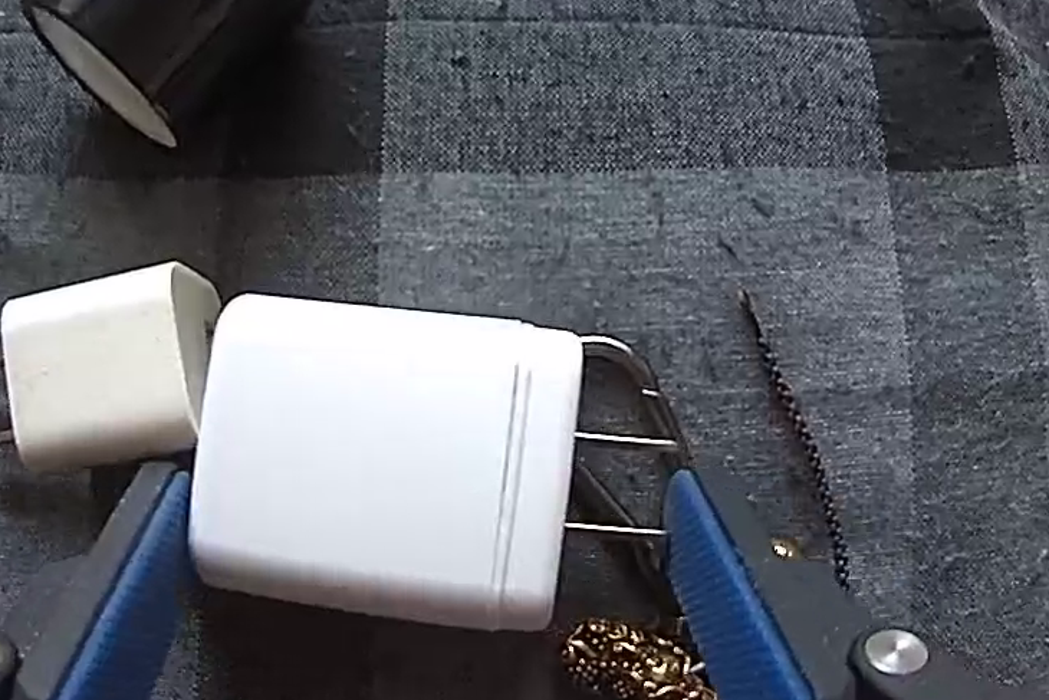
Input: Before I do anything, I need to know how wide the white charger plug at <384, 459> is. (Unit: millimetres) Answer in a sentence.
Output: In reality, the white charger plug at <384, 459> is 49 mm wide.
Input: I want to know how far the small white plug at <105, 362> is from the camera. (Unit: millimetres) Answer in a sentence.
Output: The camera is separated from the small white plug at <105, 362> by 118 mm.
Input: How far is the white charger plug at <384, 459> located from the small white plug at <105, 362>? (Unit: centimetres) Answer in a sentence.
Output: The actual distance between the white charger plug at <384, 459> and the small white plug at <105, 362> is close to 4.2 cm.
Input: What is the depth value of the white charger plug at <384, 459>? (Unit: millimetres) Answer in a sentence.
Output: From where the picture was taken, the white charger plug at <384, 459> is about 113 mm away.
